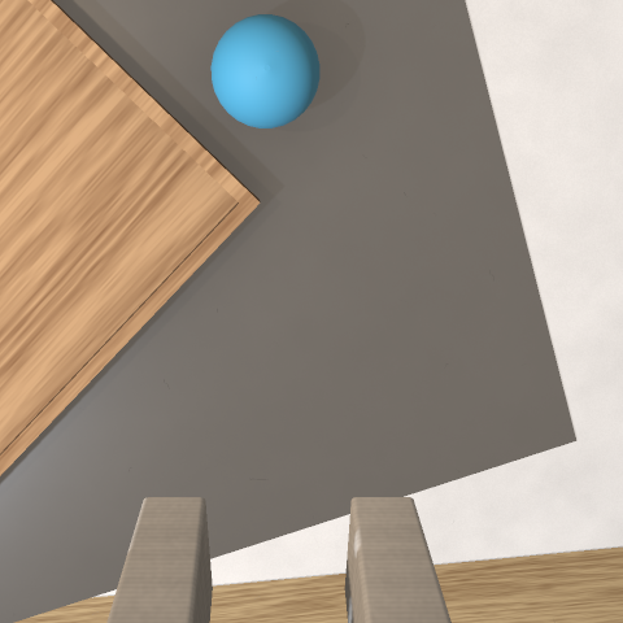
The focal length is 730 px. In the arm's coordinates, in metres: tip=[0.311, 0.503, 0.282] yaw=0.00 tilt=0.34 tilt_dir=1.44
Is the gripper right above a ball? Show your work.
Ball: pixel (265, 70)
Spot straight below the gripper: (253, 255)
Gap right in the image ≈ 0.005 m
Gap up in the image ≈ 0.074 m
Image right, in the arm's axes = (cos(yaw), sin(yaw)) = (cos(0.00), sin(0.00)) = (1.000, 0.000)
Image up, in the arm's axes = (-sin(yaw), cos(yaw)) = (0.000, 1.000)
Move = gap right × image right + gap up × image up = 0.005 × (1.000, 0.000) + 0.074 × (0.000, 1.000) = (0.005, 0.074) m
Target = tip + move = (0.311, 0.503) + (0.005, 0.074) = (0.316, 0.577) m
Distance to move = √(0.005² + 0.074²) = 0.074 m
Lined up (within 0.02 m)? 0.074 ≥ 0.02, so no
